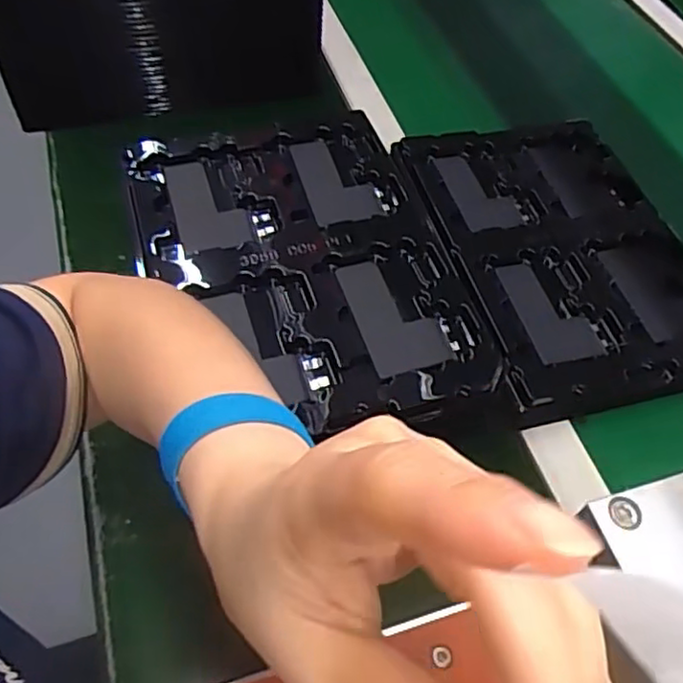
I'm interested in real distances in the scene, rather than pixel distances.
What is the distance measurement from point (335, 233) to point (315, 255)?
29mm

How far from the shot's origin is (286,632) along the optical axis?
0.542ft

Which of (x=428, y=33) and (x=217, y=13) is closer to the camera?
(x=217, y=13)

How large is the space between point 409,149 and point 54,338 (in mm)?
388

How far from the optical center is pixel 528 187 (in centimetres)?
59.1

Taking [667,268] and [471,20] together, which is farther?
[471,20]

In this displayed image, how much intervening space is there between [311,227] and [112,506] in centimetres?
23.6

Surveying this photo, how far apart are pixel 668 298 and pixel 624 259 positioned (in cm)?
4.8

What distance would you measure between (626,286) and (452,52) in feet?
1.429

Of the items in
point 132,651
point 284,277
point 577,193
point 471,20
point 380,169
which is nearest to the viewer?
point 132,651

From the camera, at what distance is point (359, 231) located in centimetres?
49.4

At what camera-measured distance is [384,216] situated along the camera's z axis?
509 millimetres

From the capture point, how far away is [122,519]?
0.437 meters

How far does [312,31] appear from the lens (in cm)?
63.3

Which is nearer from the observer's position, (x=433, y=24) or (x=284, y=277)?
(x=284, y=277)

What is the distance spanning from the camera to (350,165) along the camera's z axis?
21.09 inches

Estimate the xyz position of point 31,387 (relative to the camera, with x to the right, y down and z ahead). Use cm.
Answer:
(-14.1, 2.0, 30.6)

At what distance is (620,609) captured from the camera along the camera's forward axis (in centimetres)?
10.1

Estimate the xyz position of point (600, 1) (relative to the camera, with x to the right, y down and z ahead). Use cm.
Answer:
(37.6, -49.4, 91.2)

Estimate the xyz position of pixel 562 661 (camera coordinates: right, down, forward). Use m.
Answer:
(0.040, 0.057, 0.122)

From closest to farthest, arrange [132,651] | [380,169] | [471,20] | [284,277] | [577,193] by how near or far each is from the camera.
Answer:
[132,651]
[284,277]
[380,169]
[577,193]
[471,20]

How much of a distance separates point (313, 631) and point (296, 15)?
59.5 centimetres

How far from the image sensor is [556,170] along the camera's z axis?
2.006 feet
